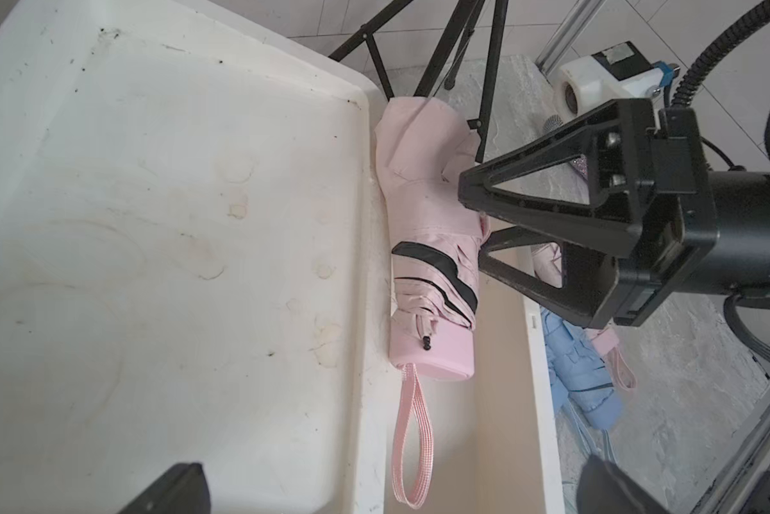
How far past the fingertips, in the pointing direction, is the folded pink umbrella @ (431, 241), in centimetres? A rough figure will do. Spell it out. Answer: Fifteen centimetres.
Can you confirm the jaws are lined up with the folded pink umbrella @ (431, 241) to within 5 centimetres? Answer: Yep.
